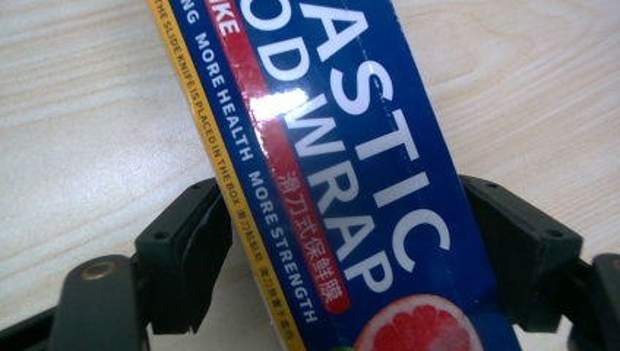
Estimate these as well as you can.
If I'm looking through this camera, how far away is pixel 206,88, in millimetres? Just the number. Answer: 60
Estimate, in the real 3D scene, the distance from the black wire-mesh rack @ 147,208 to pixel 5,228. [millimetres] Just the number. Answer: Black wire-mesh rack not visible.
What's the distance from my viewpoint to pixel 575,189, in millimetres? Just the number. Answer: 140
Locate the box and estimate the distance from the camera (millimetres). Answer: 351,146, 65 millimeters
